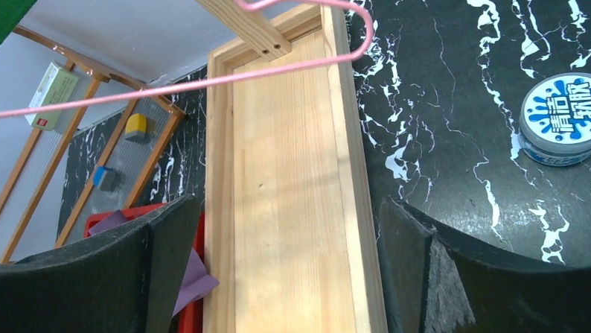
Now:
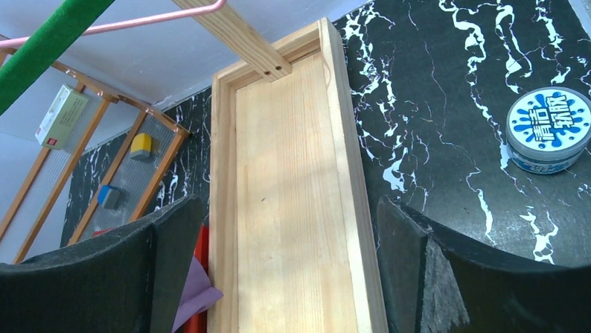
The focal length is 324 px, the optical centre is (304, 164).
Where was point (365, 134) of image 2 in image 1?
[368, 119]
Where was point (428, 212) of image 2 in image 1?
[431, 203]
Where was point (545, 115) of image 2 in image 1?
[564, 104]
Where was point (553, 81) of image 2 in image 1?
[573, 65]
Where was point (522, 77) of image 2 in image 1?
[538, 60]
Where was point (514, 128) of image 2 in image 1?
[529, 117]
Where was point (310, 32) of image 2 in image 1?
[311, 8]
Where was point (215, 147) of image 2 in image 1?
[211, 130]
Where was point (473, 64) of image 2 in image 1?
[486, 45]
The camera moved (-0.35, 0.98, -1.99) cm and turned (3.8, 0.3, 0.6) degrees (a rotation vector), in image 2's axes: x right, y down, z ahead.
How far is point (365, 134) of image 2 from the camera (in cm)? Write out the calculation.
In image 1: (368, 119)
Lens distortion: small
With the camera's turn undone = (368, 119) rotated by (-3.8, -0.3, -0.6) degrees = (365, 140)
Shift in y = 140 − 134 = 6 px, too small to triangulate
Depth ≈ 45.2 cm
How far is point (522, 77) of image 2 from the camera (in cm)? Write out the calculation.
In image 1: (538, 60)
Lens distortion: small
With the camera's turn undone = (538, 60) rotated by (-3.8, -0.3, -0.6) degrees = (530, 81)
Shift in x = 530 − 522 = 8 px, too small to triangulate
Depth ≈ 36.8 cm
